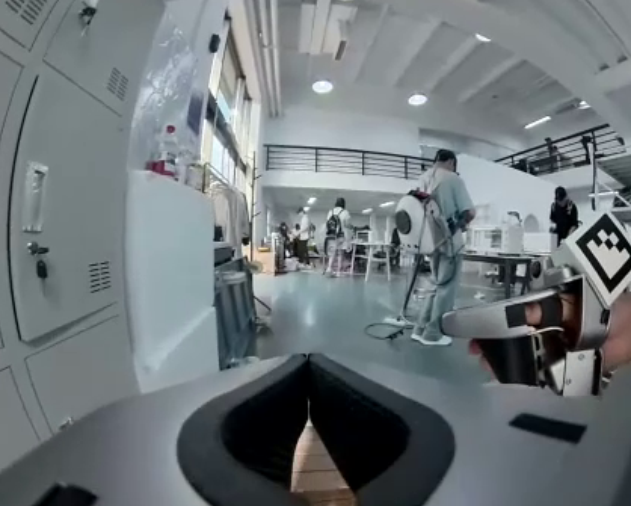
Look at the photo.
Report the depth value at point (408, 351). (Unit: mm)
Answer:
~1711 mm.
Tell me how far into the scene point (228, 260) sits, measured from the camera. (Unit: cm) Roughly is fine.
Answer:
~172 cm.
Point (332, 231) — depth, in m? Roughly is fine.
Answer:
~5.02 m.
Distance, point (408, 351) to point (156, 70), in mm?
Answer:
~2251 mm.
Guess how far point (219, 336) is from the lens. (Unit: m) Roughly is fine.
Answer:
~1.15 m.
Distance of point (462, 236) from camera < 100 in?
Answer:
Yes.
